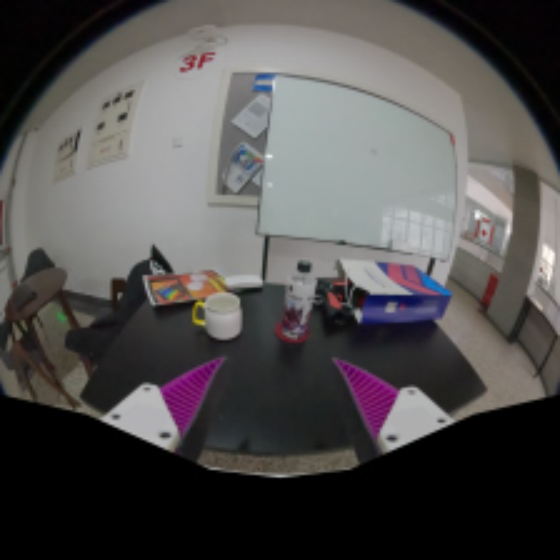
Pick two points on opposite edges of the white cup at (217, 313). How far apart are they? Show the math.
Physical size ~ 10.8 cm
Edge pixels: (217, 293), (217, 338)
Size in the image = 338 - 293 = 45 px
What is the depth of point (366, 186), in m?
0.97
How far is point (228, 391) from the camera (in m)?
0.36
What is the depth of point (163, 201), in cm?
132.0
